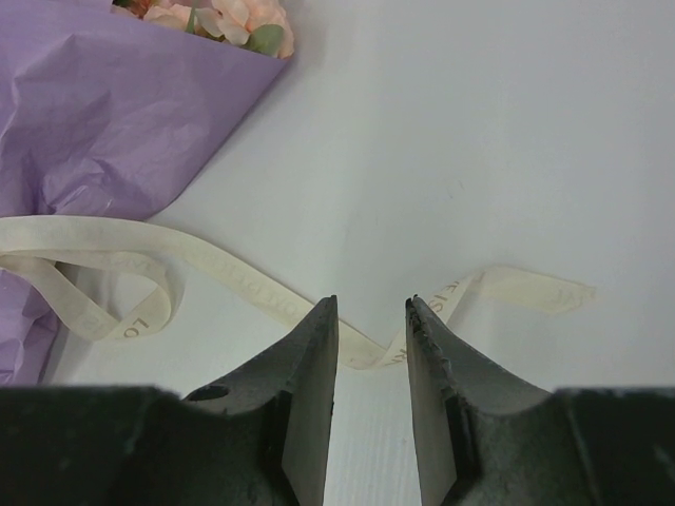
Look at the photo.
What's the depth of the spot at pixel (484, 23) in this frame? 36.1 centimetres.
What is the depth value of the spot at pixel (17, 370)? 30.8 centimetres.
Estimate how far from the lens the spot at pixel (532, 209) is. 30.9 centimetres.
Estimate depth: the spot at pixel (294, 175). 35.3 centimetres.
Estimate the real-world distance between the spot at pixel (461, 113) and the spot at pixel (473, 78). 3.3 centimetres.
